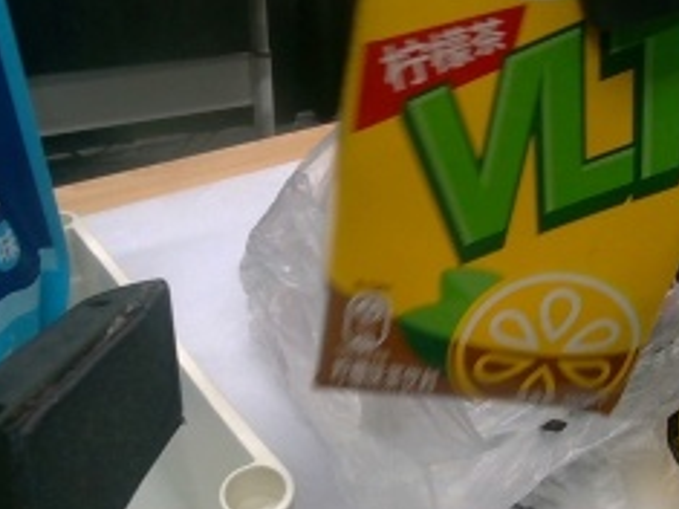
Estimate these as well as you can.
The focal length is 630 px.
**The surface at (475, 250) is how far from the camera? In cm, please. Leave out the unit.**
9.1

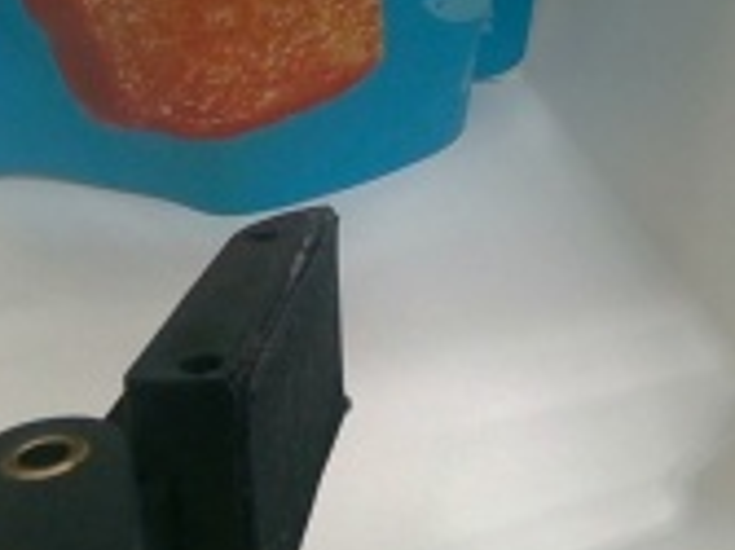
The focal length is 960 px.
**The surface at (55, 363) is how far from the camera? In cm, please. Leave out the unit.**
20.0

